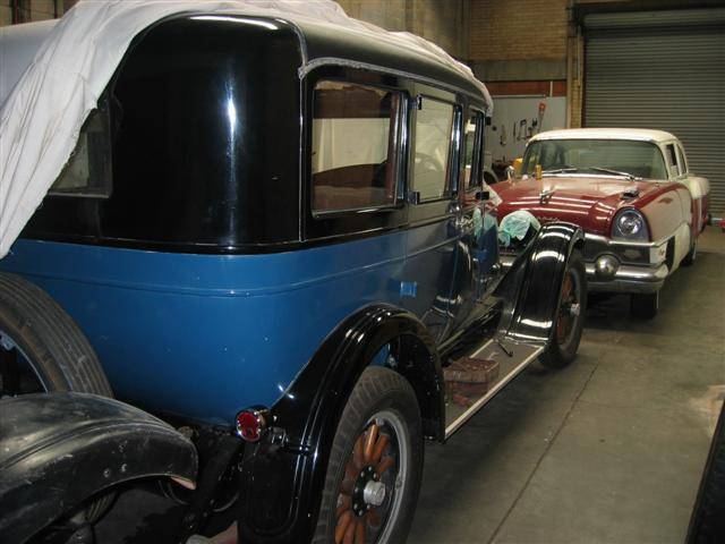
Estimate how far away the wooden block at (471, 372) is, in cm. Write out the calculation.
Edges: (444, 370), (498, 370)
Physical size ≈ 27.6 cm
Apparent size = 498 − 444 = 54 px
Focal length ≈ 680 px
Distance = focal length × physical size ÷ apparent size = 680 × 27.6 ÷ 54 = 347.6 cm
